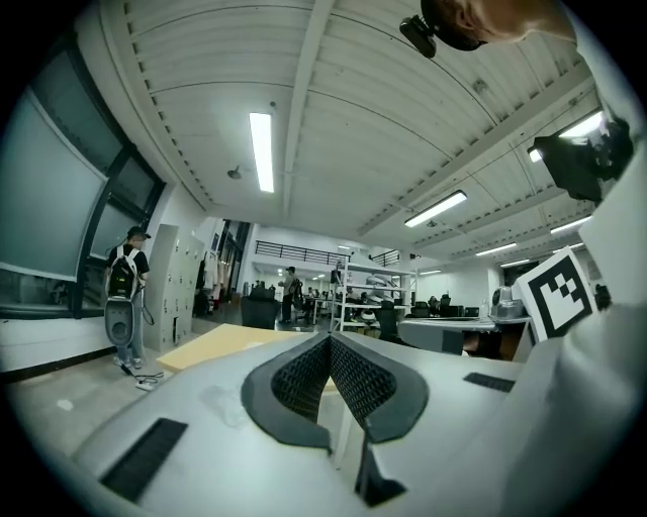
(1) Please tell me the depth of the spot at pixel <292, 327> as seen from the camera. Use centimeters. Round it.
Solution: 340 centimeters
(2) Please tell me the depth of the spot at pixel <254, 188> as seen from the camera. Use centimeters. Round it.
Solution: 245 centimeters
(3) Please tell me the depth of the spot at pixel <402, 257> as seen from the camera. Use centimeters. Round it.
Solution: 414 centimeters
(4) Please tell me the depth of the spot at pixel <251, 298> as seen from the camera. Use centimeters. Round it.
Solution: 178 centimeters
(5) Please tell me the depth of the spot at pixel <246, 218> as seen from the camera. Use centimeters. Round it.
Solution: 311 centimeters
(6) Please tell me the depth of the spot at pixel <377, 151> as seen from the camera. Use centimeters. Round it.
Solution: 158 centimeters
